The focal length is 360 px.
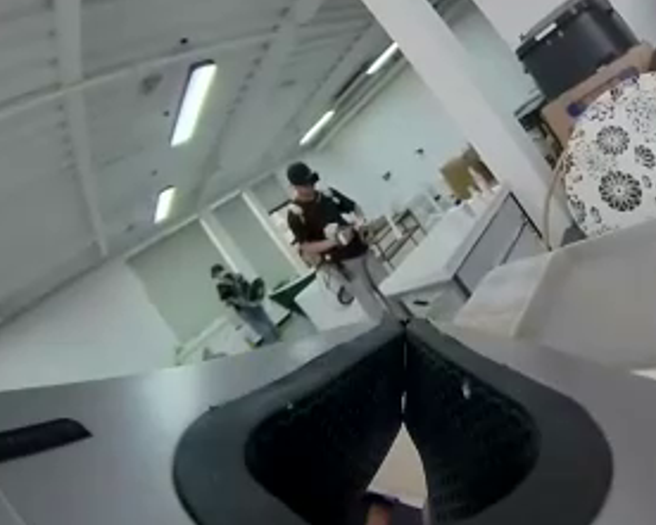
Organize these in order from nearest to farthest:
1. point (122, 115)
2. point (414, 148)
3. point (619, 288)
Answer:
point (619, 288) → point (122, 115) → point (414, 148)

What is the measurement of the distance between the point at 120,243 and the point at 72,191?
181.1cm

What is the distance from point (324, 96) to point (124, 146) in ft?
9.022

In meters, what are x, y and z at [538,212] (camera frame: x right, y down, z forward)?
(1.100, -0.216, 1.687)

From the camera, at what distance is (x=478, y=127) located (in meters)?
1.636

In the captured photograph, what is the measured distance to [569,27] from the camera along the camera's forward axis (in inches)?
45.06

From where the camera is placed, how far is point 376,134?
195.44 inches

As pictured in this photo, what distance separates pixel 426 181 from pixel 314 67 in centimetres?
224.3

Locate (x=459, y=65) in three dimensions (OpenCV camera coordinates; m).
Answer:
(0.652, -0.974, 1.526)

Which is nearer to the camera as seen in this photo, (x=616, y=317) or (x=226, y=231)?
(x=616, y=317)

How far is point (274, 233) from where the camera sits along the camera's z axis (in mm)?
5530

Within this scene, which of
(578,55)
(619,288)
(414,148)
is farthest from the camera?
(414,148)

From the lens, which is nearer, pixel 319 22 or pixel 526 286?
pixel 526 286

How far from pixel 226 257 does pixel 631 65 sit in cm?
532.8

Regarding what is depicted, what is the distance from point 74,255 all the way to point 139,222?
2.992ft

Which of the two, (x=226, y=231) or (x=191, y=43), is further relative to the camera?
(x=226, y=231)

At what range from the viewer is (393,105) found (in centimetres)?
463.2

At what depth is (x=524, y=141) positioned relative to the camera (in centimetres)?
159.7

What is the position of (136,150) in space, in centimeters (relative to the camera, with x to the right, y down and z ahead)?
(-184.5, -95.1, 319.9)

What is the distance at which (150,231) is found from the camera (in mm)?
5035

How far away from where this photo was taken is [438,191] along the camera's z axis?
4.871m

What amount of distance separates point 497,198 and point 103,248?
4.857m

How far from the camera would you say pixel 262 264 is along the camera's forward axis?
548.9 centimetres
